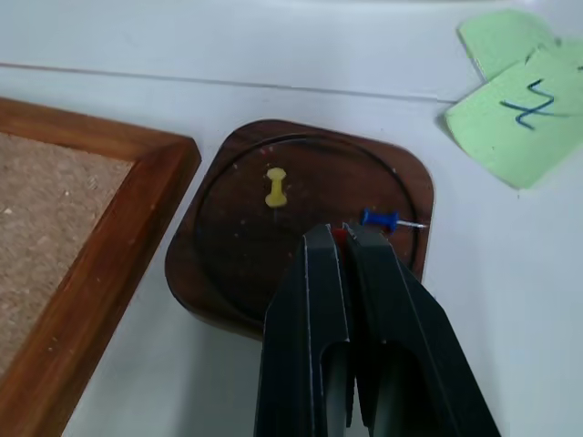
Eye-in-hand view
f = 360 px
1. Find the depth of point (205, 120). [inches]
6.9 inches
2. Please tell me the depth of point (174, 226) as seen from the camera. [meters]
0.145 meters
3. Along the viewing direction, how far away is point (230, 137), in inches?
6.2 inches
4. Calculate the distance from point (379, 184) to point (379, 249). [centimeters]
7.7 centimeters
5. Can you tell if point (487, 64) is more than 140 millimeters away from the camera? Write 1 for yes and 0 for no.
1
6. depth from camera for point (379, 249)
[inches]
3.0 inches
